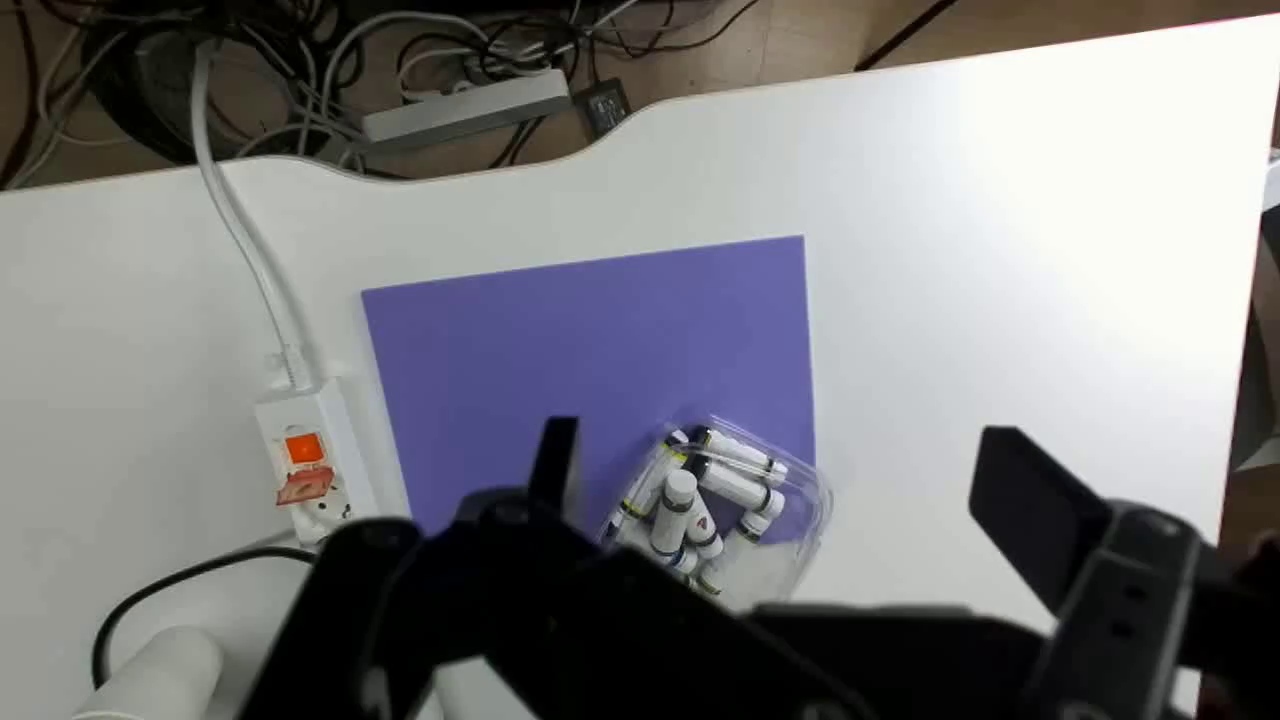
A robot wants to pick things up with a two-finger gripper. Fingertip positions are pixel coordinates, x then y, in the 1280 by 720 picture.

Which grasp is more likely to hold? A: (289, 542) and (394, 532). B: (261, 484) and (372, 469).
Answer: B

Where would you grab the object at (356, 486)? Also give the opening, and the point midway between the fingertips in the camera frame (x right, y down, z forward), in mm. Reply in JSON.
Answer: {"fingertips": [[253, 393], [347, 377]], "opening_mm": 66, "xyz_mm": [-246, 16, 524]}

